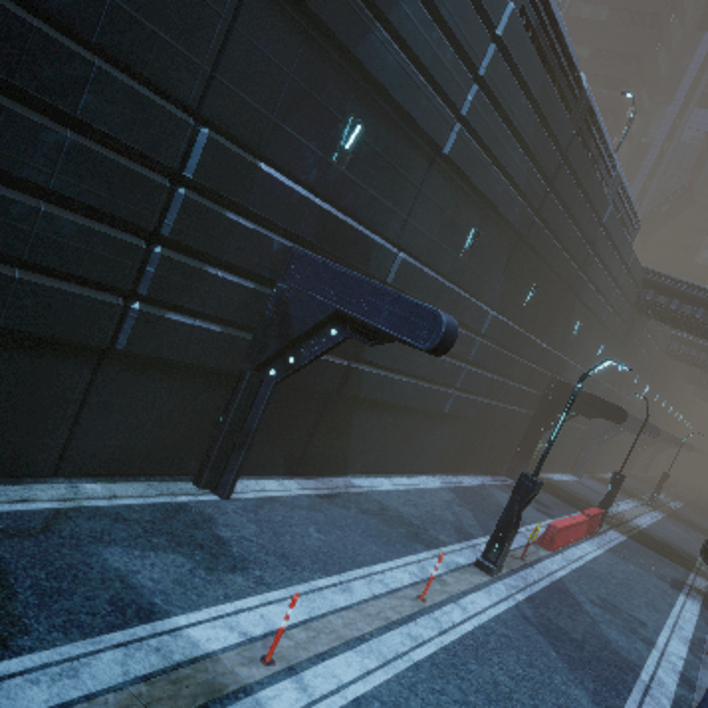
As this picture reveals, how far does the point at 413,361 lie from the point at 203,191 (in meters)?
8.24

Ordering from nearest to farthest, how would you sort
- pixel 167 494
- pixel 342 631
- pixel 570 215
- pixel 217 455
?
1. pixel 342 631
2. pixel 167 494
3. pixel 217 455
4. pixel 570 215

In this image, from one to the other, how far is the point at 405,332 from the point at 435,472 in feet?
41.7

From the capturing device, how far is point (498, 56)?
1479 centimetres

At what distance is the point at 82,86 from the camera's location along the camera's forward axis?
854 cm

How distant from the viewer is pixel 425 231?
15.7 meters

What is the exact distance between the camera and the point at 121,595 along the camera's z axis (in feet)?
26.7

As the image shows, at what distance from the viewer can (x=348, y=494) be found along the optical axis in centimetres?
1576

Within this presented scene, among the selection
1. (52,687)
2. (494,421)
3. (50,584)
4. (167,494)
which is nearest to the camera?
(52,687)

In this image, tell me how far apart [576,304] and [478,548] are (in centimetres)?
1419

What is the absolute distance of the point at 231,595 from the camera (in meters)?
9.08

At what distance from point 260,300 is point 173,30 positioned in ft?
14.5

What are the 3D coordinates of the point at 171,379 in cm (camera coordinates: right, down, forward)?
(-310, 51, 1157)

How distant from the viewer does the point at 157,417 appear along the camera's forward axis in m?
11.7

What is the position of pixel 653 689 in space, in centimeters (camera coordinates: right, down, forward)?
(592, 664, 1139)

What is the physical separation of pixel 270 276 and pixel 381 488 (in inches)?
307

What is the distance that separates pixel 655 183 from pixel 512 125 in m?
58.5

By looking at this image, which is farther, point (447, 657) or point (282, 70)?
point (282, 70)

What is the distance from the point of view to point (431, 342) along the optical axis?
1022cm

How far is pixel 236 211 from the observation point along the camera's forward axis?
11.2 m

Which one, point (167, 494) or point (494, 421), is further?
point (494, 421)

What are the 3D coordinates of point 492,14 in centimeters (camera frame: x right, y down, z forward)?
(307, -723, 1404)

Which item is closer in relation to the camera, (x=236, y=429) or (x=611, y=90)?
(x=236, y=429)
